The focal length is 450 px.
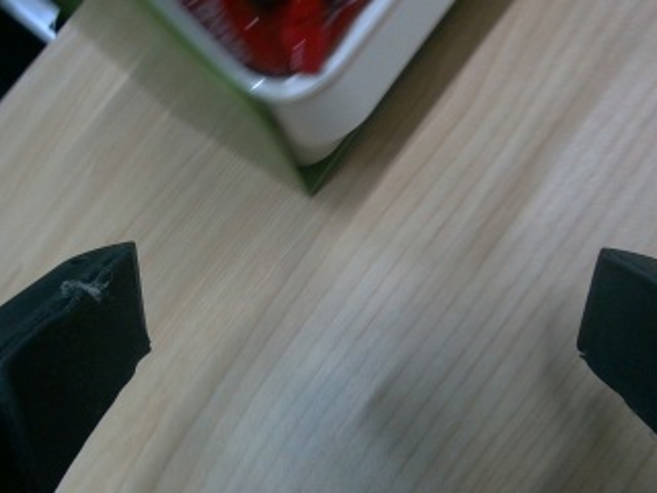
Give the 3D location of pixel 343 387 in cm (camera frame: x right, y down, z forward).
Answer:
(0.4, 4.2, 13.3)

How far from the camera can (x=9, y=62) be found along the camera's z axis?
1759mm

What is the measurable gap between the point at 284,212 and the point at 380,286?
0.170 ft

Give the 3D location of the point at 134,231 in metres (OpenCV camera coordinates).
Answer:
(-0.092, -0.007, 0.210)

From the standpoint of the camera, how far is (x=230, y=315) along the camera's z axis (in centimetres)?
16.3

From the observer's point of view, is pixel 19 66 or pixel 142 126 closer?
pixel 142 126

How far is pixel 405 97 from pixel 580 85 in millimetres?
57

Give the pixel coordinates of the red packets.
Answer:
[286,31]

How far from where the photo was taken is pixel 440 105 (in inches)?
6.20

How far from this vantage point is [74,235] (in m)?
0.231

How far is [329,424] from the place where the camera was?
13.0 cm

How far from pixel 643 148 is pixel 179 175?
0.590 feet

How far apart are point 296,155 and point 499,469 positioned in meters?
0.105

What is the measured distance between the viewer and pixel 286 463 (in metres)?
0.132

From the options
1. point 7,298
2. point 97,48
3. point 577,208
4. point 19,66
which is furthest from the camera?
point 19,66

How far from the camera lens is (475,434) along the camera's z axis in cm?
11.2

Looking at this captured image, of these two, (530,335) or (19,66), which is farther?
(19,66)

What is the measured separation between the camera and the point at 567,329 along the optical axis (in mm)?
112
